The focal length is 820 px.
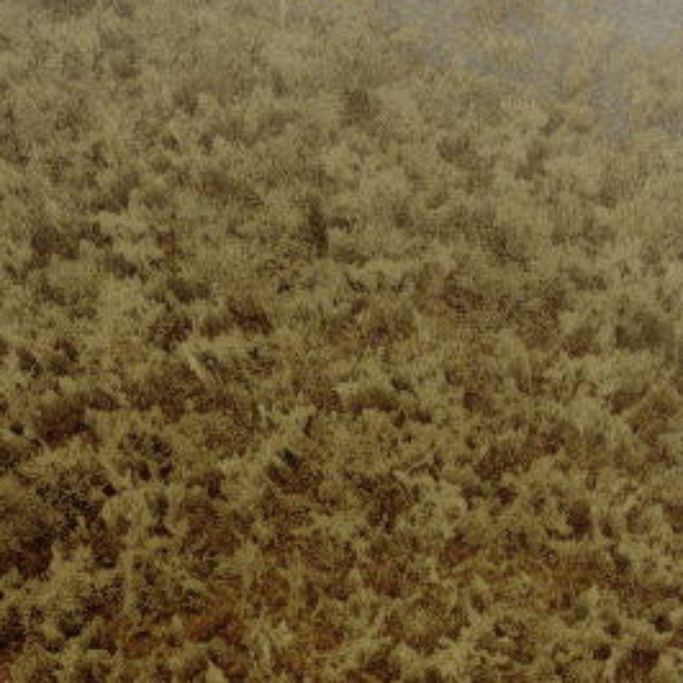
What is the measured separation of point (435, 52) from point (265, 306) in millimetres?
4196

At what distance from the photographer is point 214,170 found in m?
7.98

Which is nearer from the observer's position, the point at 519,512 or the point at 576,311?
the point at 519,512

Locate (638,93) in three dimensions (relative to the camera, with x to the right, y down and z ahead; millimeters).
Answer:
(2984, -2470, 8142)

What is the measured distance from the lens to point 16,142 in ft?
28.4

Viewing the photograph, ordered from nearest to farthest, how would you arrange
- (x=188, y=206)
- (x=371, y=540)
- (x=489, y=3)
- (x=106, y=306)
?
(x=371, y=540) < (x=106, y=306) < (x=188, y=206) < (x=489, y=3)

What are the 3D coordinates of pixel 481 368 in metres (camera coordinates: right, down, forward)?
(1.09, 0.22, 6.26)

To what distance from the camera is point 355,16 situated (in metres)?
9.63

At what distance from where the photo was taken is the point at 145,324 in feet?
21.0

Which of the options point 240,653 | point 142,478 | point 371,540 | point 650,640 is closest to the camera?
point 650,640

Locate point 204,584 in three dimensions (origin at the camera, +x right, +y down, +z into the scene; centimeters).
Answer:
(-77, 144, 494)

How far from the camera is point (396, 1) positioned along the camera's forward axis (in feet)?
32.8

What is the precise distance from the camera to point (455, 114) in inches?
327

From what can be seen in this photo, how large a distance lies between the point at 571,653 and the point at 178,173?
5683mm

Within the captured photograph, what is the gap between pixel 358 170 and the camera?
798cm

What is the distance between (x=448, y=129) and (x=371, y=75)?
1.18 metres

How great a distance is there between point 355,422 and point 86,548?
6.32 ft

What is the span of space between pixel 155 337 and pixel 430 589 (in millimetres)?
2808

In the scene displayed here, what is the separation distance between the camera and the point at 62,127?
8252 mm

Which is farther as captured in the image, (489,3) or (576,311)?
(489,3)

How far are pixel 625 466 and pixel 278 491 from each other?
8.20ft

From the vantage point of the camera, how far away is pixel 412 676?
15.4 ft
